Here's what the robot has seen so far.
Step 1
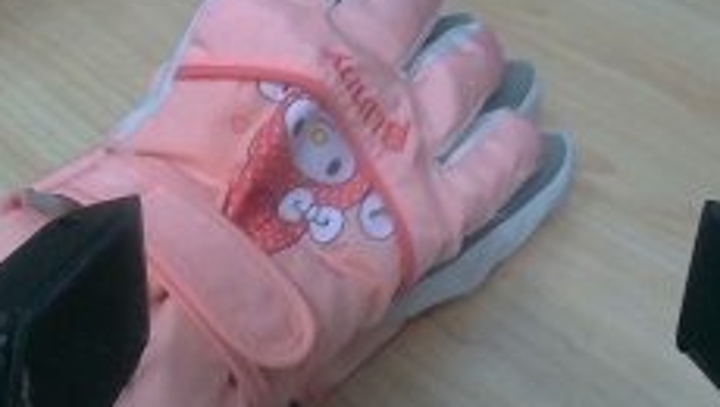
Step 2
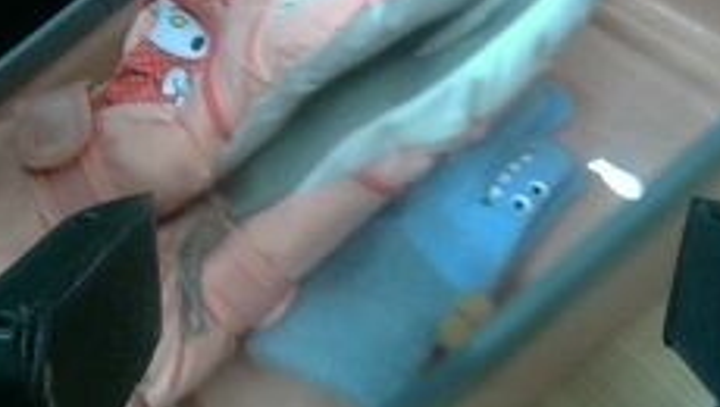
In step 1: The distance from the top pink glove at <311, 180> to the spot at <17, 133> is 6.6 inches.
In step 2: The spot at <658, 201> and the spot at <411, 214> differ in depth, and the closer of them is the spot at <658, 201>.
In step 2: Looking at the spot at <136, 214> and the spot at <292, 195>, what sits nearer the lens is the spot at <136, 214>.
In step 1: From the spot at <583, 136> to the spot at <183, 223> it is 7.0 inches.
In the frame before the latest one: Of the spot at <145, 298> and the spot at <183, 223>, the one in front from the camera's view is the spot at <145, 298>.
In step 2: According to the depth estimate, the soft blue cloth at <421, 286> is 8.0 inches from the camera.
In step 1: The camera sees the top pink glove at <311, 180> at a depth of 6.9 inches.
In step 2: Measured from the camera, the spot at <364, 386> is 7.5 inches away.
